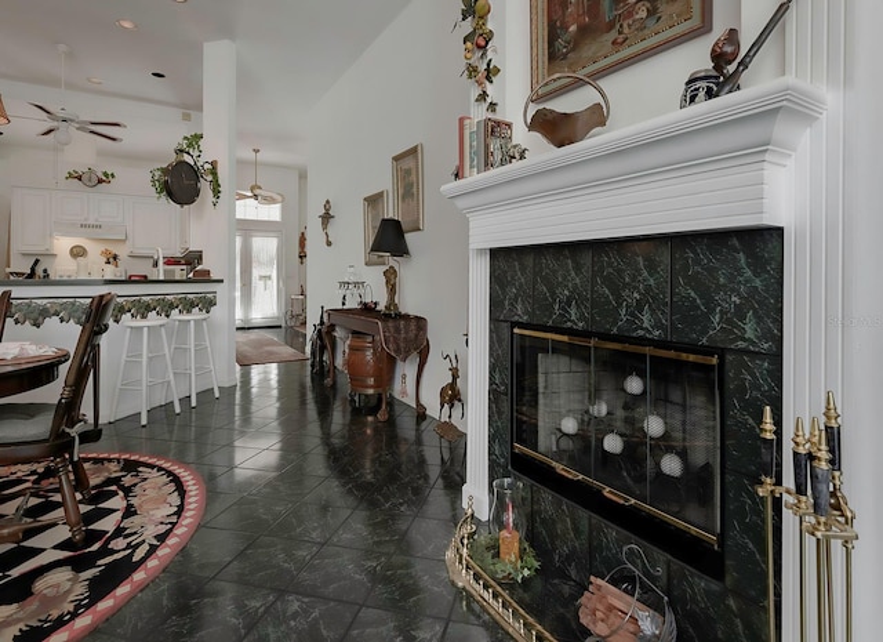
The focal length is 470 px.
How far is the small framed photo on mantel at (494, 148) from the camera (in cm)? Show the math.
Edges: (490, 117), (490, 169)
Real size ≈ 23.4 cm
Size in the image = 169 - 117 = 52 px
Distance = focal length × real size / size in the image = 470 × 23.4 / 52 = 211.5 cm
